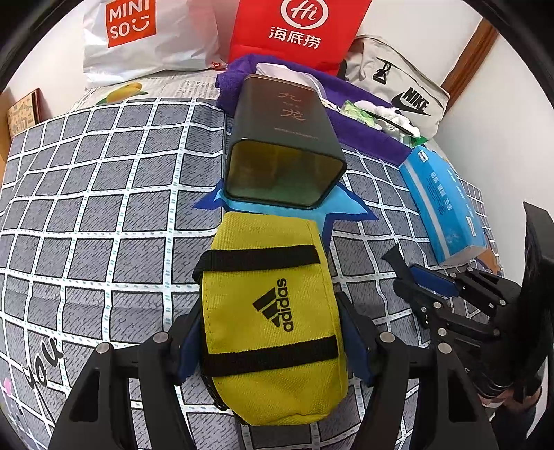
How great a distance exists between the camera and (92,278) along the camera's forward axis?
10.3 cm

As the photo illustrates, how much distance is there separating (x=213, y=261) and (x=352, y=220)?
0.455ft

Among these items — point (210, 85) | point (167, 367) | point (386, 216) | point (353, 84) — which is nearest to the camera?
point (167, 367)

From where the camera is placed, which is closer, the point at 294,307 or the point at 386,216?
the point at 294,307

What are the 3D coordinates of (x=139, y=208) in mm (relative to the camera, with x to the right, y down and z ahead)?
(-101, -24, 137)

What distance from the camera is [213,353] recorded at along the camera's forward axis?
0.082 metres

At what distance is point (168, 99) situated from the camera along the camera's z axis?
18.1 cm

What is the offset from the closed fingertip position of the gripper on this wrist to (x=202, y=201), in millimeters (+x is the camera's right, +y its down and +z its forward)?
(-54, -64, 22)

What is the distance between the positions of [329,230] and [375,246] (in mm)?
50

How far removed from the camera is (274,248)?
106 millimetres

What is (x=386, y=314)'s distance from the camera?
0.151m

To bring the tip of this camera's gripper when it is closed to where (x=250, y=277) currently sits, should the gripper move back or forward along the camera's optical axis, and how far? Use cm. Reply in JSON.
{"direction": "back", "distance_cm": 3.1}

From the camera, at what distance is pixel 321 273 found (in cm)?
10.6

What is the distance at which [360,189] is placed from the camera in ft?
0.688

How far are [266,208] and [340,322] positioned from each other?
4.18 inches

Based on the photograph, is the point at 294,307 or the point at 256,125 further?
the point at 256,125

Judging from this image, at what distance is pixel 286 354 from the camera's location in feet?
0.283

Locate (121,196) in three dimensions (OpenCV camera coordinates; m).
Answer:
(-0.122, -0.035, 0.136)

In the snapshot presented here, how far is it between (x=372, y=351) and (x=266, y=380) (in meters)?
0.048

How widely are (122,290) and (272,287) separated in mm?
96

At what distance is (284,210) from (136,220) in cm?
11.7

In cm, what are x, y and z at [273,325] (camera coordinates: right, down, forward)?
(0.0, 3.9, 9.2)

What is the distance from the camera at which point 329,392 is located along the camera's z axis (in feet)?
0.265

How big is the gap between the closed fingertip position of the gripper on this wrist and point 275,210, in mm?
72

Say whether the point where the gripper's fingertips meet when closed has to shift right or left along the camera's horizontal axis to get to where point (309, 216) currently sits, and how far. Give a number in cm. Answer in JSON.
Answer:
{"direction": "right", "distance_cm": 3.0}

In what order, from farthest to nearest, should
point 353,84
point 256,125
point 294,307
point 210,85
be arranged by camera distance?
point 353,84 → point 210,85 → point 256,125 → point 294,307
